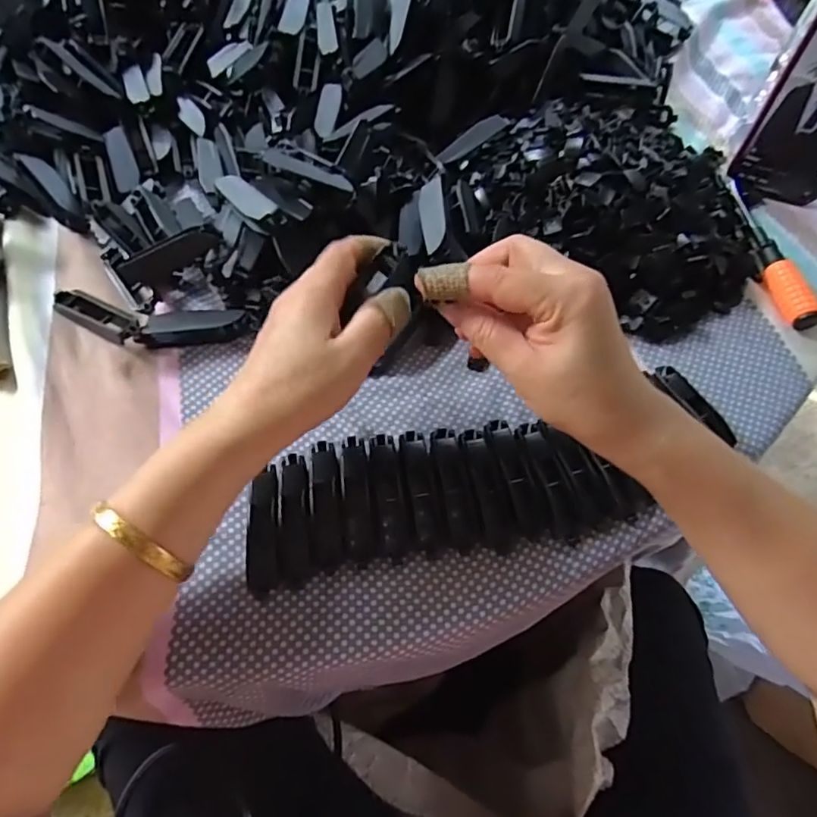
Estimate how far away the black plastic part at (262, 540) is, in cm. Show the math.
Endpoints: (262, 470), (266, 595)
Real size ≈ 7.1 cm
Apparent size = sqrt((266 - 262)^2 + (595 - 470)^2) = 125 px
Focal length ≈ 560 px
Distance = focal length * real size / apparent size = 560 * 7.1 / 125 = 31.8 cm
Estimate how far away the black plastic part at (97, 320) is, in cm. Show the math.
Endpoints: (54, 295), (137, 332)
Real size ≈ 6.1 cm
Apparent size = sqrt((137 - 54)^2 + (332 - 295)^2) = 91 px
Distance = focal length * real size / apparent size = 560 * 6.1 / 91 = 37.5 cm
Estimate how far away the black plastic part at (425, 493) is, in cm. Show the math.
Endpoints: (409, 431), (434, 554)
Real size ≈ 7.4 cm
Apparent size = sqrt((434 - 409)^2 + (554 - 431)^2) = 126 px
Distance = focal length * real size / apparent size = 560 * 7.4 / 126 = 32.9 cm
